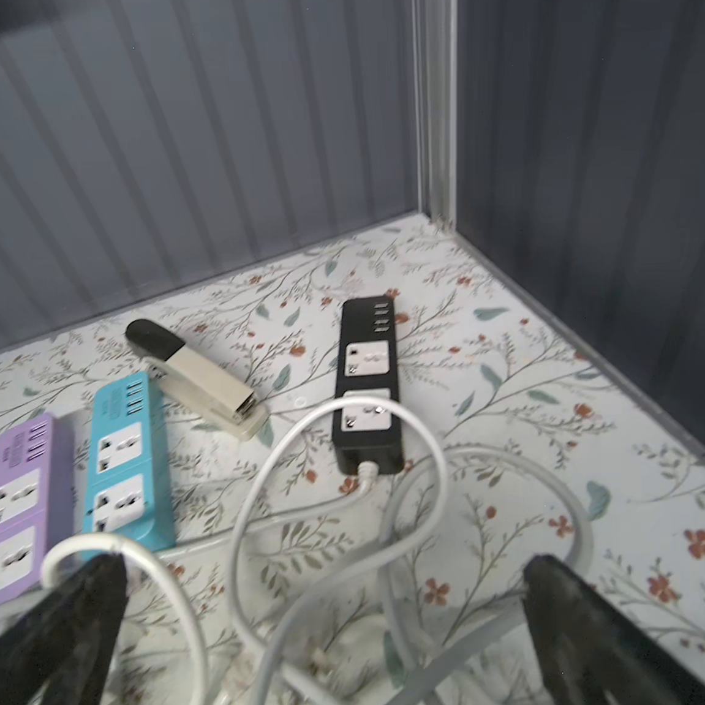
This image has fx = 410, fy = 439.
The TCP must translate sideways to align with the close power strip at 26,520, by 0.213 metres to the left.
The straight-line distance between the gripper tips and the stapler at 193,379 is 0.265 metres.
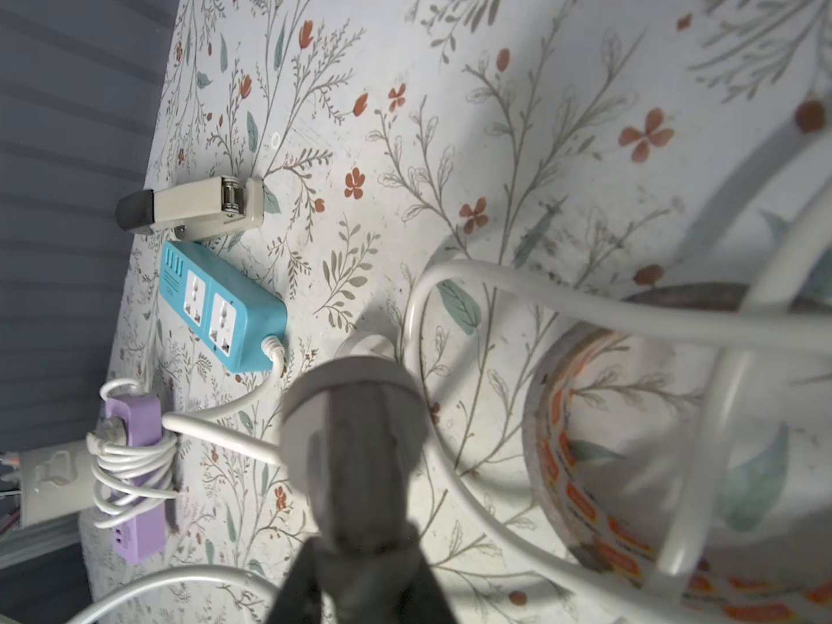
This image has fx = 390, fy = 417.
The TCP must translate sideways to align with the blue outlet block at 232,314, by 0.092 metres to the left.
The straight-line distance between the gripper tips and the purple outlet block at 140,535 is 0.393 metres.
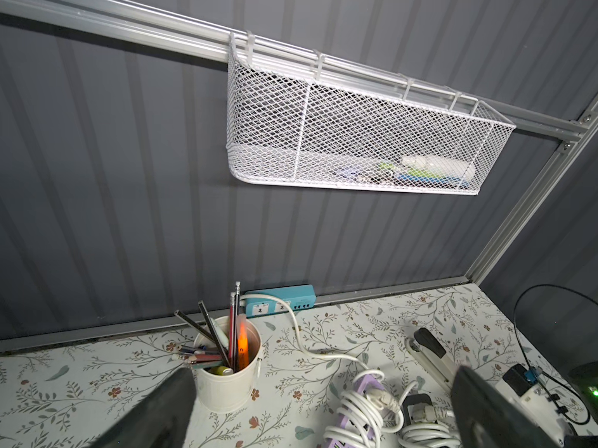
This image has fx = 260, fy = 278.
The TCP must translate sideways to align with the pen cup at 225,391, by 0.138 metres to the left.
